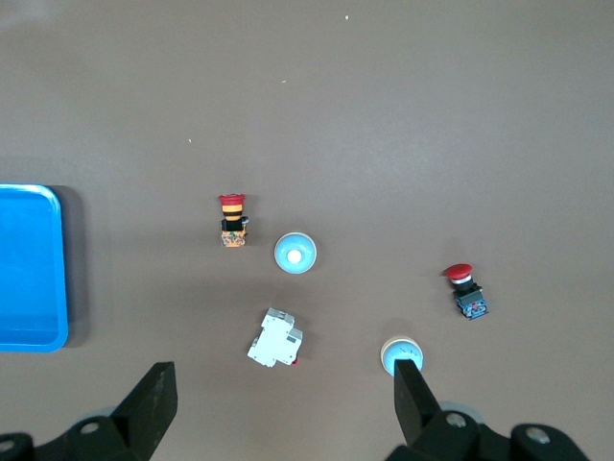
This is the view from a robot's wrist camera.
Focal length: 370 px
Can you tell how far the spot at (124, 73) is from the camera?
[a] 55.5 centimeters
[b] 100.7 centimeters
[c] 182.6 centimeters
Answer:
[a] 55.5 centimeters
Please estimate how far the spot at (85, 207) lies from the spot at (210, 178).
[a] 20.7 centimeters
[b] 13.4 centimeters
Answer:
[a] 20.7 centimeters
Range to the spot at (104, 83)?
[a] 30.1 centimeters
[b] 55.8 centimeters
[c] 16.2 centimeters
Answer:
[b] 55.8 centimeters
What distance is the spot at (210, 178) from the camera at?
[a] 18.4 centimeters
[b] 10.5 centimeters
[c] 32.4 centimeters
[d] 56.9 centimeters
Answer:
[d] 56.9 centimeters
